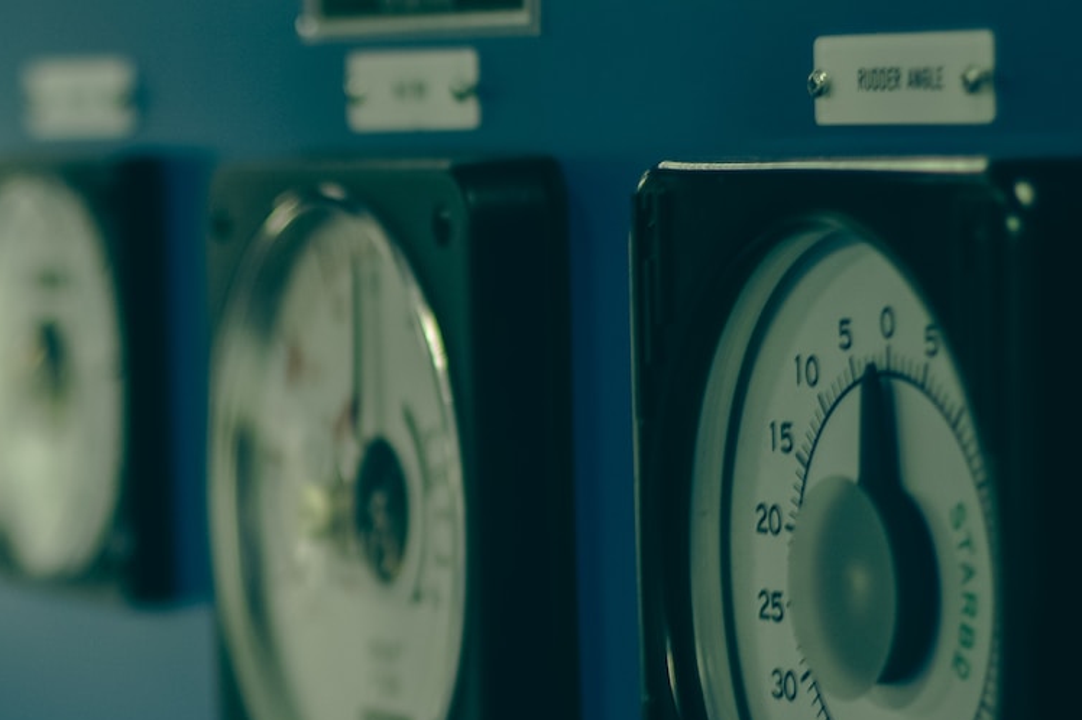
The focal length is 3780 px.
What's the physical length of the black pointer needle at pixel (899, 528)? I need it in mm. Around 52 mm, longest side.
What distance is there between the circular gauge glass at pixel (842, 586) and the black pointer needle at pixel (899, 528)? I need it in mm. Estimated: 17 mm.
